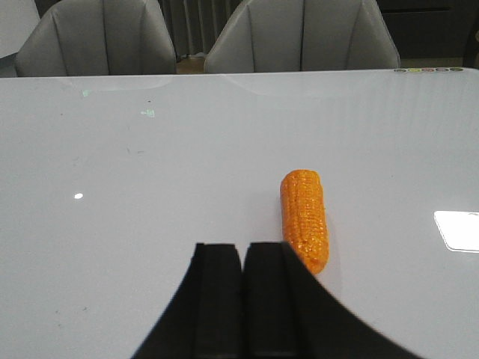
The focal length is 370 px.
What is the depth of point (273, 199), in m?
0.421
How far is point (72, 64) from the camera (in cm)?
116.9
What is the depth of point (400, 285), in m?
0.307
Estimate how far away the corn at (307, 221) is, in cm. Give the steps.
True span ≈ 4.0 cm
Edge pixels: (282, 225), (326, 219)
Apparent span = √((326 - 282)² + (225 - 219)²) = 44 px
Depth = focal length · true span / apparent span = 370 · 4.0 / 44 = 33.6 cm
